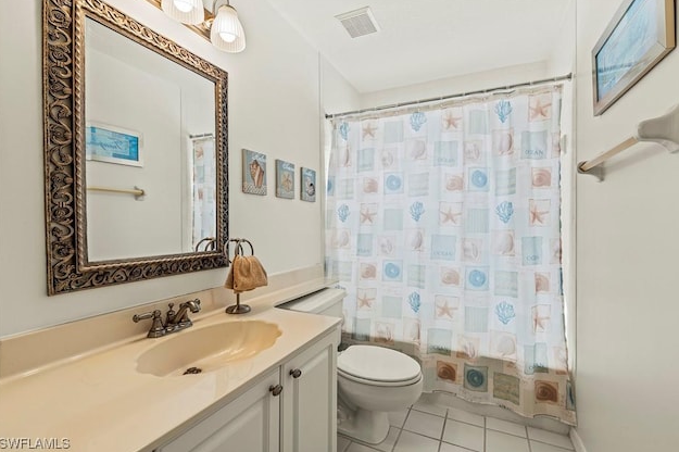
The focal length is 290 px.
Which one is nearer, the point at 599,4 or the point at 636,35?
the point at 636,35

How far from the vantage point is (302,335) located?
3.57 feet

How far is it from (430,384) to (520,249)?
1.06m

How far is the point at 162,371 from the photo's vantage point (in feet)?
3.28

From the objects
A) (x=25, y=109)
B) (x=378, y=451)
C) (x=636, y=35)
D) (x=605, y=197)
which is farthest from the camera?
(x=378, y=451)

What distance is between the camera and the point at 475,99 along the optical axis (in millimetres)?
1834

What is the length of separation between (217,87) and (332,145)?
1.02 m

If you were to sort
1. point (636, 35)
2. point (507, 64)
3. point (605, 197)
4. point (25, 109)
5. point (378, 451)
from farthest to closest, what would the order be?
point (507, 64) → point (378, 451) → point (605, 197) → point (636, 35) → point (25, 109)

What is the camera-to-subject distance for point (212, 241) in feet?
4.41

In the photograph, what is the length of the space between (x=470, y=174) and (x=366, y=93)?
1531mm

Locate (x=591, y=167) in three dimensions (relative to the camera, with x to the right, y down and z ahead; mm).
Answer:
(1061, -244, 1219)

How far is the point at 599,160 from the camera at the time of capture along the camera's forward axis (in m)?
1.12

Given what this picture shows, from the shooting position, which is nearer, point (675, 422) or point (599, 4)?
point (675, 422)

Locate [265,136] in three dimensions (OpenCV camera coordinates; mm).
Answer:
(-421, -512, 1675)

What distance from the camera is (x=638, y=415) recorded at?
3.28 feet

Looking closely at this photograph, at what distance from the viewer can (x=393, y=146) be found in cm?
205

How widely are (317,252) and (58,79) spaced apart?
160 centimetres

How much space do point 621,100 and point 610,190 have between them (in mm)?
348

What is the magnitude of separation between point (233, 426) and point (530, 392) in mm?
1758

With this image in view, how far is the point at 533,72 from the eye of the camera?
2312mm

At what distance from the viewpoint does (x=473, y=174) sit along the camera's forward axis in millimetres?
1836

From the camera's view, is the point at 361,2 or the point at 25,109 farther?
the point at 361,2

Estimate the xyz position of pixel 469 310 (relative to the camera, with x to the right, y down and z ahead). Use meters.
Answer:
(0.82, 0.53, 1.84)
